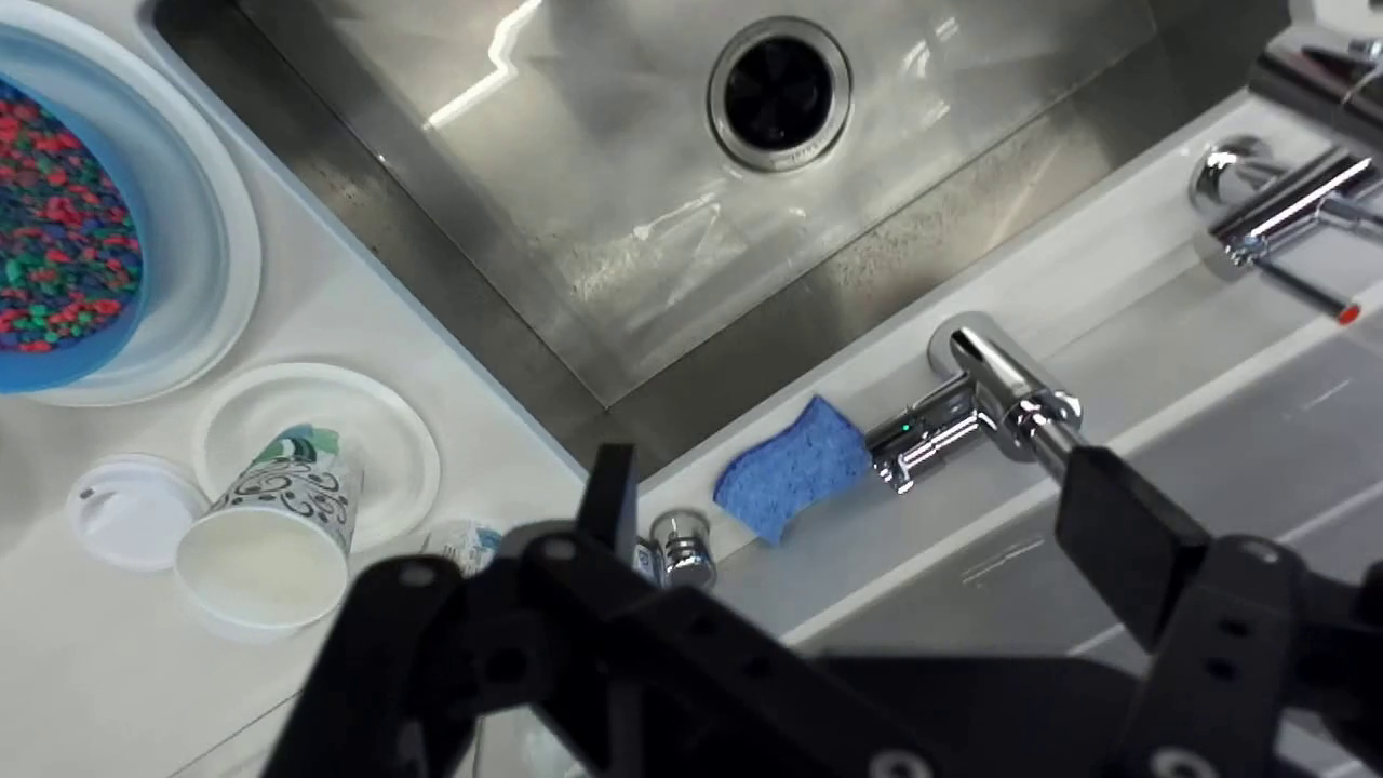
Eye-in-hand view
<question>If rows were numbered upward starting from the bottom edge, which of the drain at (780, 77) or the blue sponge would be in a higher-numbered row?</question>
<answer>The drain</answer>
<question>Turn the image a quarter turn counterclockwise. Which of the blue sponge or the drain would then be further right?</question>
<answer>The blue sponge</answer>
